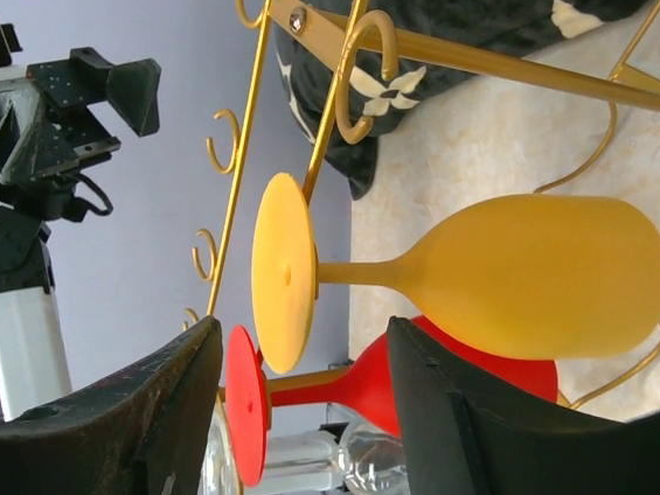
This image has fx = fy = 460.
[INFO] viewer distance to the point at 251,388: 20.6 cm
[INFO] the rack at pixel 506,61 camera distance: 21.3 cm
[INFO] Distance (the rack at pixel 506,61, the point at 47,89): 36.0 cm
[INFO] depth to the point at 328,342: 86.0 cm
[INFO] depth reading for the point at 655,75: 37.0 cm
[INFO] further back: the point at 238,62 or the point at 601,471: the point at 238,62
